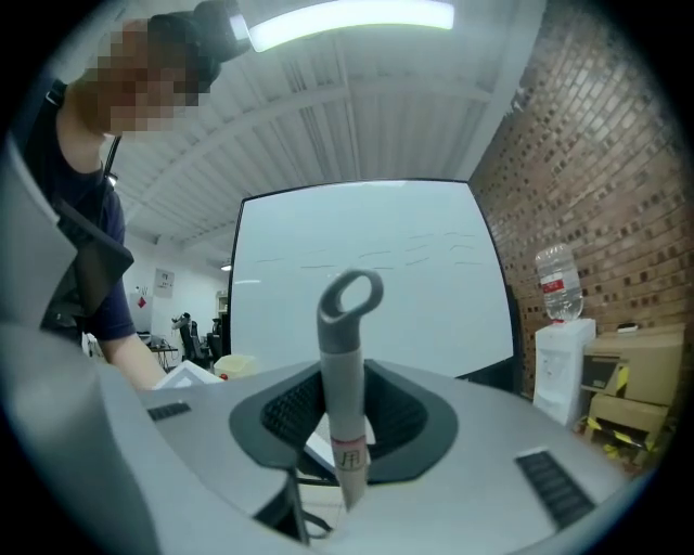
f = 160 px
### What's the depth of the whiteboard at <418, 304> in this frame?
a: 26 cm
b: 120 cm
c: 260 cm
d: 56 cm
d

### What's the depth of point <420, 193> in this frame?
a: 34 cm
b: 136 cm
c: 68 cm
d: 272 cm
c

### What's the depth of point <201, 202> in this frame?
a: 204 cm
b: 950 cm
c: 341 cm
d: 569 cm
a

